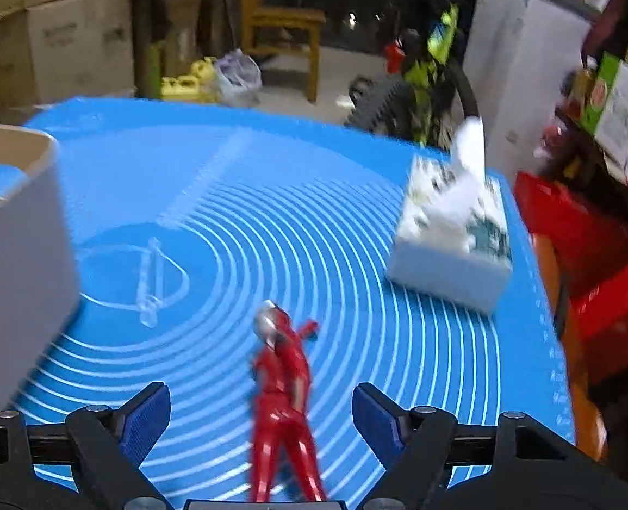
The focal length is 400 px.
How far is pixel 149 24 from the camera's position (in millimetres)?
1054

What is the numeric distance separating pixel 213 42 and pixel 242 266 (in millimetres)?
1696

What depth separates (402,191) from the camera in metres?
0.41

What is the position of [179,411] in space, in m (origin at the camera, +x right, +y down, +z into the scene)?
(-0.073, 0.085, 0.202)

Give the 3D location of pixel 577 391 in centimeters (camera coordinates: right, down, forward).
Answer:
(44.8, 20.9, 54.8)

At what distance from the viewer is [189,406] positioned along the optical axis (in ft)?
0.68

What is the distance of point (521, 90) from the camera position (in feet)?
3.64

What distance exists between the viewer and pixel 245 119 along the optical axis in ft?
1.65

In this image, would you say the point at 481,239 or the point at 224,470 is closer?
the point at 224,470

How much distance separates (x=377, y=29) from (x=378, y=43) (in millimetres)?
108

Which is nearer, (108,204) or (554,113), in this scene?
(108,204)

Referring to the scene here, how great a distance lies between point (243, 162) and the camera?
415mm

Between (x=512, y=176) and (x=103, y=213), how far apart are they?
4.344ft

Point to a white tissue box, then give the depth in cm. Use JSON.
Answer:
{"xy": [453, 242], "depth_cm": 26.9}

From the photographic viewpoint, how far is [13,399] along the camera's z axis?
18.3cm

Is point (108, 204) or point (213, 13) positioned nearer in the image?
point (108, 204)

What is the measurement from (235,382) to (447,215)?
0.559 feet

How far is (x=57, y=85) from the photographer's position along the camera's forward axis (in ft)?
2.56
